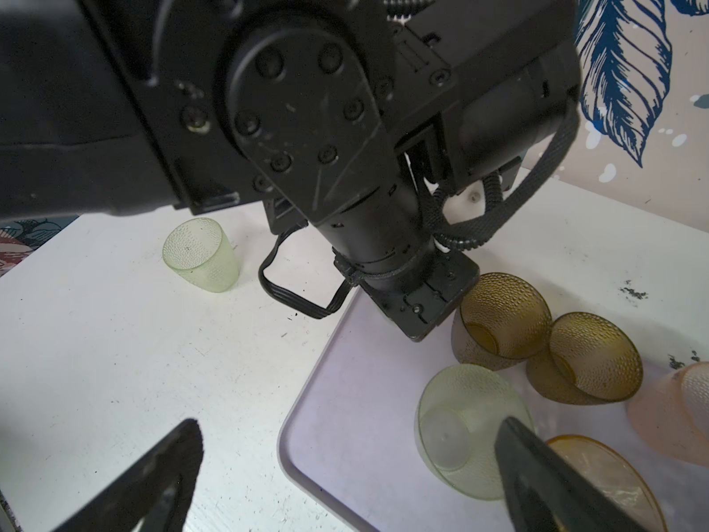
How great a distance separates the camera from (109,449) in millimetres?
324

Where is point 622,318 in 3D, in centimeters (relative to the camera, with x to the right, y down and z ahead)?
(31.7, 5.8, 35.9)

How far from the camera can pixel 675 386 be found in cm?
25.0

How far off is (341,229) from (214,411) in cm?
30.4

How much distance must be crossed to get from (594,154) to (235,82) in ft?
1.789

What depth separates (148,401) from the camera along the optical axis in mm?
347

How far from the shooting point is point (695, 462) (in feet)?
0.839

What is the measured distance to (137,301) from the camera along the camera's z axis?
41.3 cm

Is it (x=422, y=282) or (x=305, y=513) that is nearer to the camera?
(x=422, y=282)

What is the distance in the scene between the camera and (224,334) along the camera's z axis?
0.381 meters

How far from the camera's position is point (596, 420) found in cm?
30.7

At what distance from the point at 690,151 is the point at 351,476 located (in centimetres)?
54.4

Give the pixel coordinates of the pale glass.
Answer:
(469,432)

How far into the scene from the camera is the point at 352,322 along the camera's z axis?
37.5 centimetres

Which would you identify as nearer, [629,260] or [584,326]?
[584,326]

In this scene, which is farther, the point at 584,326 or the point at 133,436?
the point at 133,436

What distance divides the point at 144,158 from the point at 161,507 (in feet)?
0.274

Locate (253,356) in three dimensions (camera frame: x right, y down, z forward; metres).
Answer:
(-0.123, 0.103, 0.365)
